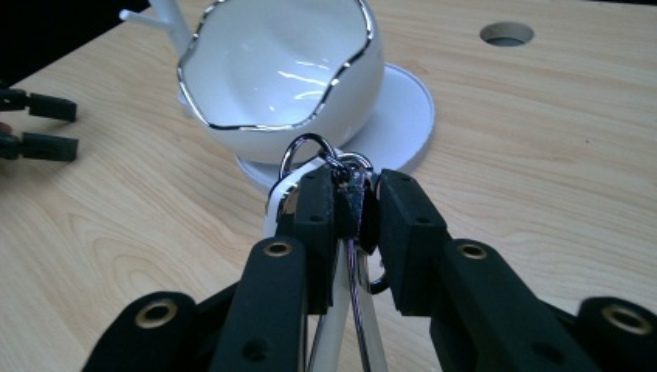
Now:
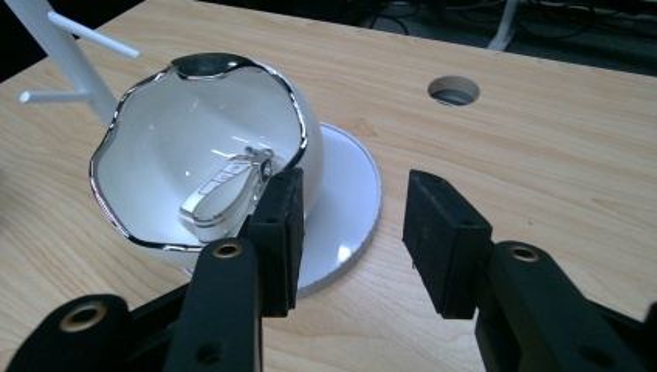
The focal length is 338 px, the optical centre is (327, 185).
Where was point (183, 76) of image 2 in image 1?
out of view
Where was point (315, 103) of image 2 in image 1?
hidden
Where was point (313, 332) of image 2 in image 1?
hidden
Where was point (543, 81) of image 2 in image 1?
[603, 21]
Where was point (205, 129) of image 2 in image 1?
[271, 53]
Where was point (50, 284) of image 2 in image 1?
[131, 191]
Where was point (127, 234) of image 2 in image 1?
[207, 123]
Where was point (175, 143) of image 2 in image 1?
[244, 64]
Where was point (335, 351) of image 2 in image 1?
hidden
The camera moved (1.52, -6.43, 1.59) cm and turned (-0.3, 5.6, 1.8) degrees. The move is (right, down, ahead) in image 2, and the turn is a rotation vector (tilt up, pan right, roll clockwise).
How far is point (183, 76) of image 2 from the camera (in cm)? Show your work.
In image 1: out of view, so can't triangulate
Depth ≈ 19.0 cm
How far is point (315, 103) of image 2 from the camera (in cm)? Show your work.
In image 1: hidden, so can't triangulate
Depth ≈ 34.9 cm
